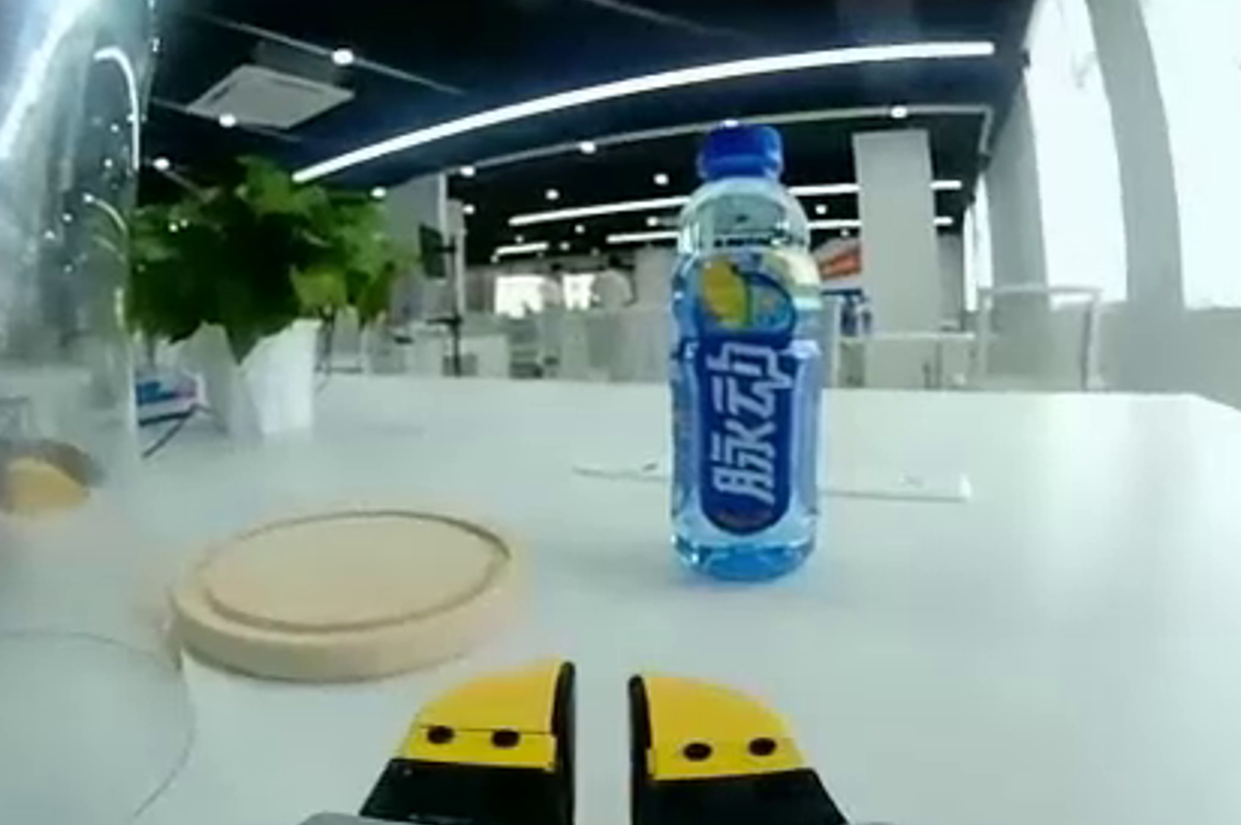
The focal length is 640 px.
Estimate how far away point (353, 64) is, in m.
3.679
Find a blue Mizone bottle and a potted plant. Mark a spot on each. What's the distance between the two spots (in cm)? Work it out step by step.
Blue Mizone bottle: at (748, 410), depth ≈ 26.9 cm
Potted plant: at (254, 269), depth ≈ 58.9 cm
Difference across the image ≈ 44.1 cm
Depth difference = 58.9 - 26.9 = 32.0 cm
Straight-line distance = √(difference across the image² + depth difference²) = √(44.1² + 32.0²) = 54.5 cm
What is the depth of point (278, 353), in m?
0.666
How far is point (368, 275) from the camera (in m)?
0.679
